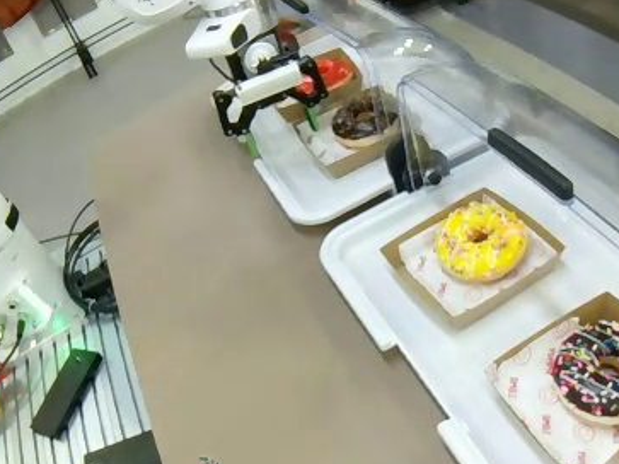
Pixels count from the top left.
Determine the distance from the surface at x=91, y=103 to the surface at x=527, y=451.
[A] 360.3 centimeters [B] 2071.4 centimeters [C] 1156.3 centimeters [D] 645.4 centimeters
A
Tell me how far into the scene the surface at x=326, y=371 sits, measured from the camera.
[A] 115.0 centimeters [B] 58.9 centimeters
B
is the surface at x=584, y=331 nearer to camera compared to the surface at x=91, y=103
[A] No [B] Yes
B
Find the distance between the surface at x=150, y=161 and the camera.
[A] 69.2 centimeters [B] 47.9 centimeters [C] 144.5 centimeters [D] 100.0 centimeters
D
